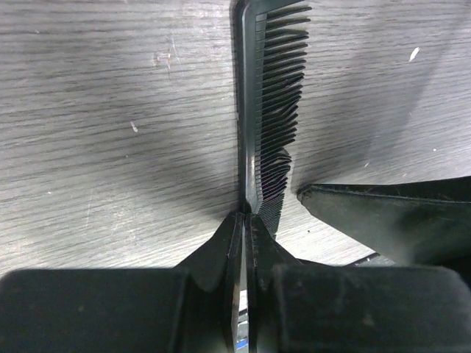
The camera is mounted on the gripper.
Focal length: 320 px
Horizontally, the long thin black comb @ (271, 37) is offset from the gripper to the right.
